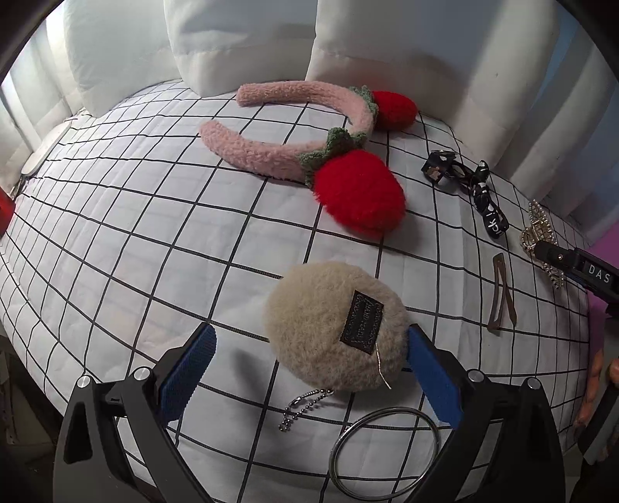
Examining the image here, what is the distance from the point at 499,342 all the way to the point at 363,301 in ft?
0.447

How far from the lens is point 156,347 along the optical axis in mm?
120

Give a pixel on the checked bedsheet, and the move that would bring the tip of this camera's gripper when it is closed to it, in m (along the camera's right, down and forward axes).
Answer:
(116,251), offset (-0.153, -0.041, 0.012)

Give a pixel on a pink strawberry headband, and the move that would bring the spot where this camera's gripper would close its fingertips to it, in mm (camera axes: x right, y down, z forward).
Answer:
(310,150), offset (0, -110, 23)

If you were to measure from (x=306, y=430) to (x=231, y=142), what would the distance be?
7.97 inches

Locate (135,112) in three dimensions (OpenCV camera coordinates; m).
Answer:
(-0.251, -0.211, 0.223)

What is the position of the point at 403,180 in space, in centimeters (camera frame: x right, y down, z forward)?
(8.1, -6.8, 18.8)

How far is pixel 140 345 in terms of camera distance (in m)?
0.118

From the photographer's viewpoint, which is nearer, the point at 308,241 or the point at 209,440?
the point at 209,440

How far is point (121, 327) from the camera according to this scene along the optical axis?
0.396 ft

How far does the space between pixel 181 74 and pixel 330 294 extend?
1.140 feet

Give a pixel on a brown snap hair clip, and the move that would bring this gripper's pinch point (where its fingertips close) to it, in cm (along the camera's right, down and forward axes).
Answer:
(501,298), offset (16.2, -0.1, 2.0)

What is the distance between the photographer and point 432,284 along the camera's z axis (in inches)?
5.90

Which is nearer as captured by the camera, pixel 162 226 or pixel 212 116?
pixel 162 226

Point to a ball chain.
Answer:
(302,406)

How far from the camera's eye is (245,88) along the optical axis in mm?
205

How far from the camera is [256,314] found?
0.443 feet

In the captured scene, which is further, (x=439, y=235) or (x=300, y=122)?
(x=300, y=122)

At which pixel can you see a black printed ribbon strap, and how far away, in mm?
[468, 185], 191 mm

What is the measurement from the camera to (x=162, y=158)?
18.3cm

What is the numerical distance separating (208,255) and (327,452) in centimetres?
14.5

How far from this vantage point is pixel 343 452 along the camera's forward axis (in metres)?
0.104

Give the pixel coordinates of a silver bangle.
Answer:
(385, 451)
